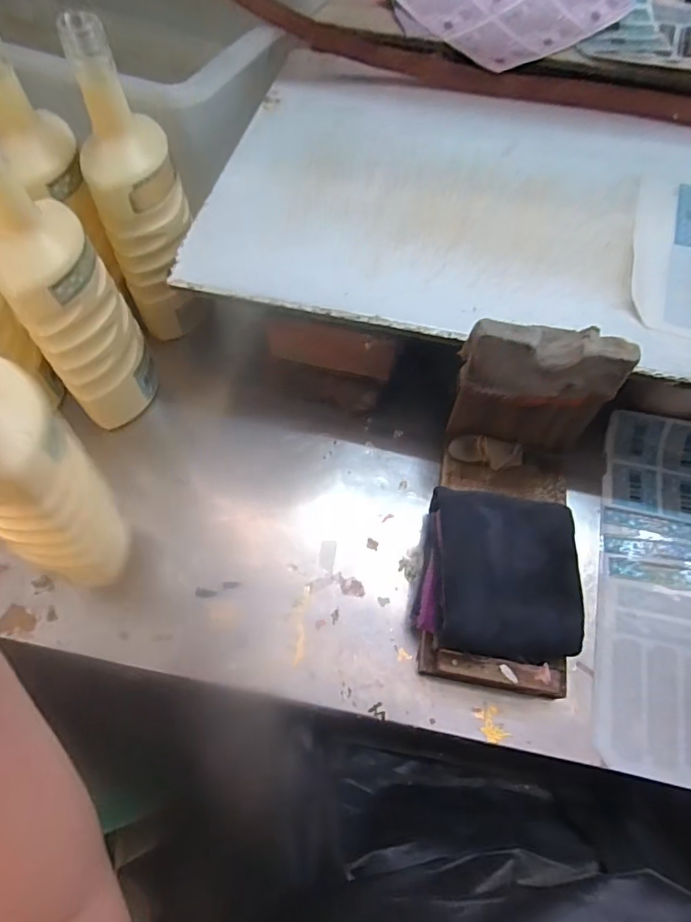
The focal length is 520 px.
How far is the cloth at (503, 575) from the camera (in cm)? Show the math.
Edges: (503, 495), (503, 661)
Actual size ~ 13.3 cm
Size in the image = 661 - 495 = 166 px
Depth = focal length * actual size / size in the image = 520 * 13.3 / 166 = 41.7 cm
